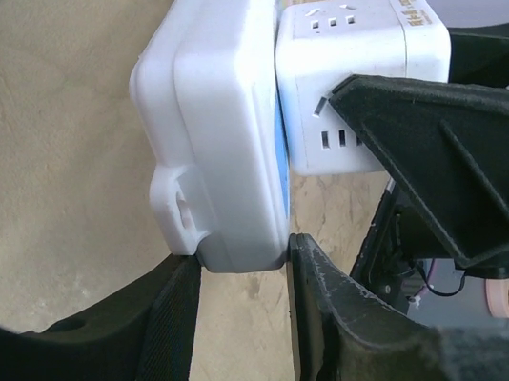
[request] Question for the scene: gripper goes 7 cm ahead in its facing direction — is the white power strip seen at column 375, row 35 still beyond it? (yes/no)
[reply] no
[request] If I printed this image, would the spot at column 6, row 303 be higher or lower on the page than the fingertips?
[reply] lower
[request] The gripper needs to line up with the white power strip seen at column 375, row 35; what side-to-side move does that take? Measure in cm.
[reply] right 4.1 cm
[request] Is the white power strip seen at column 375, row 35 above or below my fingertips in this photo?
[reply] above
